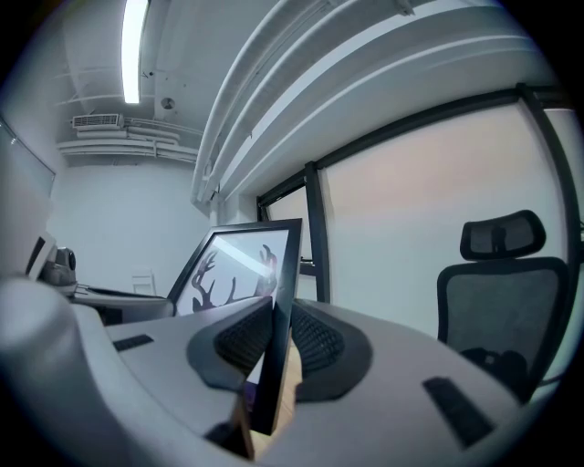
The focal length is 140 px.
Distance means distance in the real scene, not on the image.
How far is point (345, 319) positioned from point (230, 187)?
2093 millimetres

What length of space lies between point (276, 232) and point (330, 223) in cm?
97.7

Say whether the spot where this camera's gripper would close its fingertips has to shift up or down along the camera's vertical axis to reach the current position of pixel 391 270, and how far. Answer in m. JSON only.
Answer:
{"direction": "down", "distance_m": 0.171}

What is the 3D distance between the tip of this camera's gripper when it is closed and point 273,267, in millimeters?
33

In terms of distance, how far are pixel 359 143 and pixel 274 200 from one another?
1.04 m

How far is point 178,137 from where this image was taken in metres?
1.65

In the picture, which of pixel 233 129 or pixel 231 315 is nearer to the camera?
pixel 231 315

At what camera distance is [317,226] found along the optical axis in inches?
41.23

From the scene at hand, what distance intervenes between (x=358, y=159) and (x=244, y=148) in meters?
0.98

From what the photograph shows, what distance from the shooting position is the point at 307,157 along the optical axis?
103.2cm

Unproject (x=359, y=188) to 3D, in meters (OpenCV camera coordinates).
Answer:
(0.510, -0.313, 0.865)

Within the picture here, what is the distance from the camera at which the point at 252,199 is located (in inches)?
69.85

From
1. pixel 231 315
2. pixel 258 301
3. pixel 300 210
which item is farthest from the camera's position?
pixel 300 210

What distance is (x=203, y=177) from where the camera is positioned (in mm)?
1624

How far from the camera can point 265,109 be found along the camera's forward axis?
2.358 feet

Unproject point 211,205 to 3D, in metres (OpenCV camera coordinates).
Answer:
(-1.226, -0.455, 2.073)

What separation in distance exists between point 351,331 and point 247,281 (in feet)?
0.33

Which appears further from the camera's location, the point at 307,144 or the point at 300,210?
the point at 300,210

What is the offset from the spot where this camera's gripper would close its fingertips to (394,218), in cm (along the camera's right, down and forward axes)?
(65.1, -14.2, 58.8)

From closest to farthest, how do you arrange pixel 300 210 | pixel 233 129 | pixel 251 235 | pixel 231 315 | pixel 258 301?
1. pixel 231 315
2. pixel 258 301
3. pixel 251 235
4. pixel 233 129
5. pixel 300 210

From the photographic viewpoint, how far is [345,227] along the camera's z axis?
0.96 meters

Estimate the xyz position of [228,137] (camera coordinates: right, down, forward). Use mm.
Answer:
(-477, -797, 957)

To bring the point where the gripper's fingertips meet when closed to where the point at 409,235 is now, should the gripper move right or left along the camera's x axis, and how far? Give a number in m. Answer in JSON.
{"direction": "right", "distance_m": 0.702}

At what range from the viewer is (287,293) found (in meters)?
0.12

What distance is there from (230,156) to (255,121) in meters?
0.48

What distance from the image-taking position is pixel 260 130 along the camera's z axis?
3.063 feet

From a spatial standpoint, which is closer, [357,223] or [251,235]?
[251,235]
